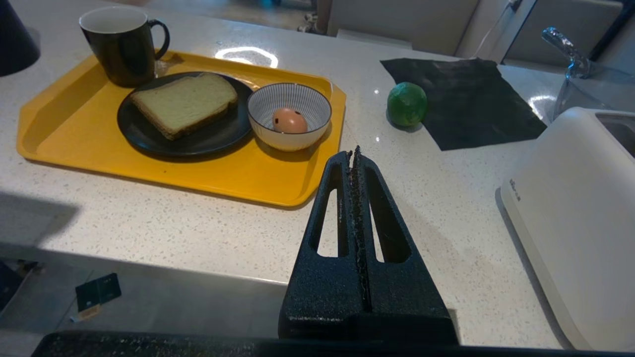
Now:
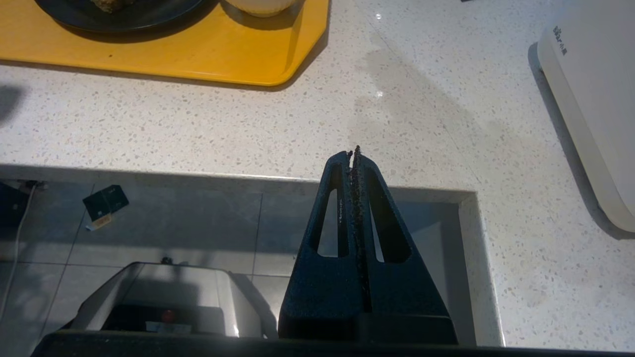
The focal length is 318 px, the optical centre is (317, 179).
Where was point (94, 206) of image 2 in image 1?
[84, 295]
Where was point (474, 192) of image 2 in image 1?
[454, 310]
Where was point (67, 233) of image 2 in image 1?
[49, 323]
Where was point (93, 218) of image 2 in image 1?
[80, 308]
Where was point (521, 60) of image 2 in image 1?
[490, 200]
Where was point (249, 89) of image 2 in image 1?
[270, 206]
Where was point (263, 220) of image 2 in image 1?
[254, 325]
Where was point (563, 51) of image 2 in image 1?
[518, 198]
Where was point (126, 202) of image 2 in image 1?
[118, 294]
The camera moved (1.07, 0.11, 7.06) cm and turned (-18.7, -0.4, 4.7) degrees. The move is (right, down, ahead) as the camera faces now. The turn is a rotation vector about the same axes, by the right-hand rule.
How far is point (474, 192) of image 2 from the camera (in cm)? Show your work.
Match in image 1: (454, 310)
Lens distortion: small
With the camera's turn undone = (454, 310) rotated by (18.7, 0.4, -4.7) degrees = (453, 189)
Parallax in x = 453 - 474 = -21 px
Pixels from centre = 453 - 317 = 136 px
Depth = (focal length * move right - pixels from centre * move ahead) / parallax = (318 * 1.07 - 136 * 7.06) / (-21) = (340.26 - 960.16) / (-21) = -619.9 / (-21) = 29.5 cm
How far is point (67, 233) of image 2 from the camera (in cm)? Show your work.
Match in image 1: (49, 323)
Lens distortion: small
With the camera's turn undone = (49, 323) rotated by (18.7, 0.4, -4.7) degrees = (85, 229)
Parallax in x = 85 - 67 = 18 px
Pixels from centre = 85 - 317 = -232 px
Depth = (focal length * move right - pixels from centre * move ahead) / parallax = (318 * 1.07 - (-232) * 7.06) / 18 = (340.26 - (-1637.92)) / 18 = 1978.18 / 18 = 109.9 cm
